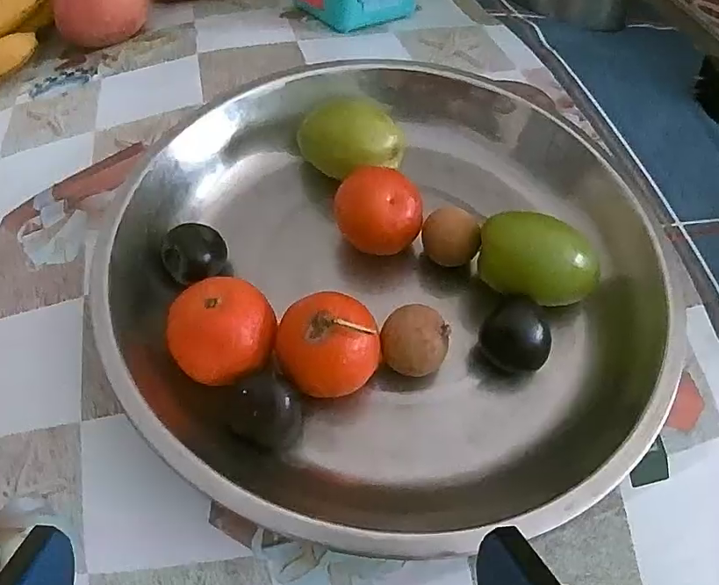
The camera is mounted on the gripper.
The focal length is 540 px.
Which is the more faraway one, the spot at pixel (247, 186) or the spot at pixel (359, 471)?
The spot at pixel (247, 186).
Estimate how far from the lens the spot at pixel (251, 439) is. Use centimeters.
17.3 centimetres.
Less than 10 centimetres between the lens and the spot at pixel (190, 160)?
No.
the depth at the spot at pixel (610, 141)? Use centimeters.
28.8 centimetres.
Depth reading at the spot at pixel (317, 34)? Use centimeters.
34.0 centimetres.
